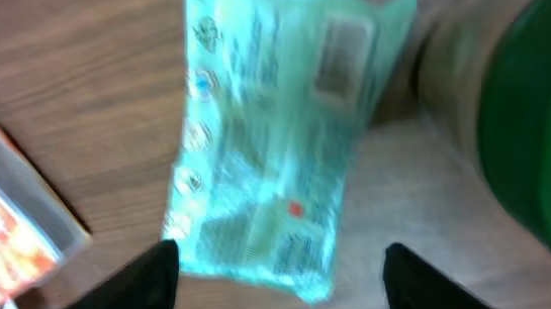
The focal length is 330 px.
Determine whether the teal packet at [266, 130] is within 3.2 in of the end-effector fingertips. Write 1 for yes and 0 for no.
1
